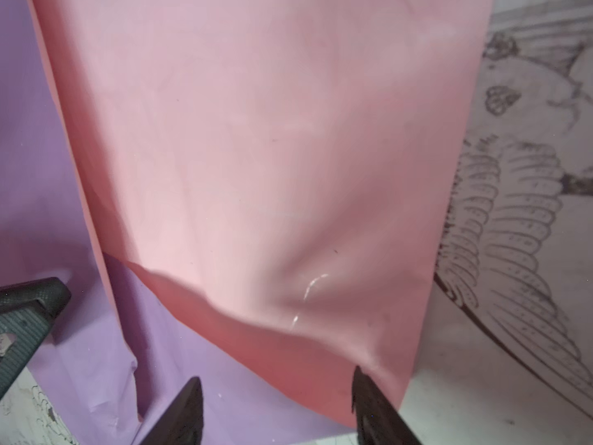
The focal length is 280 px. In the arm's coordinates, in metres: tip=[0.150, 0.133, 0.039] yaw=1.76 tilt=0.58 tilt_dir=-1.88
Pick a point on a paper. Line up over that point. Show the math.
Paper: at (267, 119)
Going straight down, the gripper lands at: (311, 343)
Offset right in the image ≈ -0.019 m
Offset up in the image ≈ 0.088 m
Image right, in the arm's axes = (cos(yaw), sin(yaw)) = (cos(1.76), sin(1.76)) = (-0.188, 0.982)
Image up, in the arm's axes = (-sin(yaw), cos(yaw)) = (-0.982, -0.188)
Move = offset right · image right + offset up · image up = -0.019 · (-0.188, 0.982) + 0.088 · (-0.982, -0.188) = (-0.083, -0.035) m
New position = tip + move = (0.150, 0.133) + (-0.083, -0.035) = (0.067, 0.098) m
Length of the move = √((-0.083)² + (-0.035)²) = 0.090 m
Lined up already (within 0.02 m)? 0.090 ≥ 0.02, so no
